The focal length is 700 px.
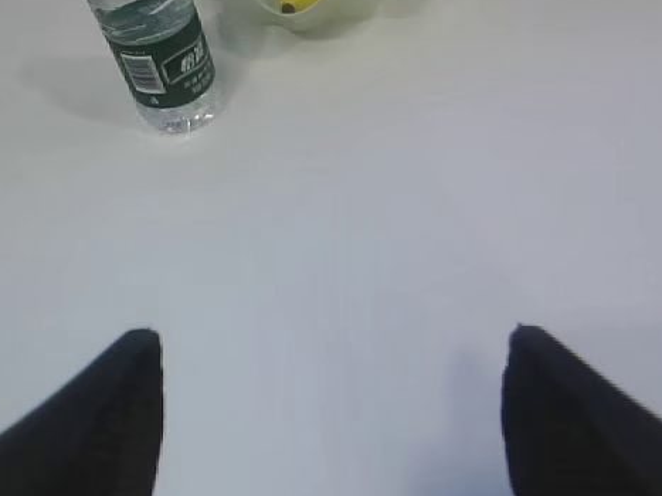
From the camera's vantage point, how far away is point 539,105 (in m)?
0.453

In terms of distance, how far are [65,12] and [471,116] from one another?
35.3 cm

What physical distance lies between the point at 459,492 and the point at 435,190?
0.174 meters

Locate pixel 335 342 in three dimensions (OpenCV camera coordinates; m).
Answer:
(0.002, 0.049, 0.372)

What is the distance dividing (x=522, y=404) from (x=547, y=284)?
0.925 ft

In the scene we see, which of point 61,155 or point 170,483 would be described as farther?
point 61,155

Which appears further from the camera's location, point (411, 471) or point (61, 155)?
point (61, 155)

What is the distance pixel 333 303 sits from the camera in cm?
38.5

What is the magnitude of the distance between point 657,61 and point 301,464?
34.7cm

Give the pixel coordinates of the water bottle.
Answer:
(148, 27)

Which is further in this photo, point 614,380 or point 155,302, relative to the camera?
point 155,302

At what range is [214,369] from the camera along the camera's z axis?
14.62 inches

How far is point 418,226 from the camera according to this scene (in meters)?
0.408

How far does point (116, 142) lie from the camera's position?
0.475 meters

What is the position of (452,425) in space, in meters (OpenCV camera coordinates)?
(0.058, 0.084, 0.341)

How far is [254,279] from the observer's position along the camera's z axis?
39.9 centimetres

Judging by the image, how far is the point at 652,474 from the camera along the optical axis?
0.255 feet

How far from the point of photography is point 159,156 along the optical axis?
463 mm
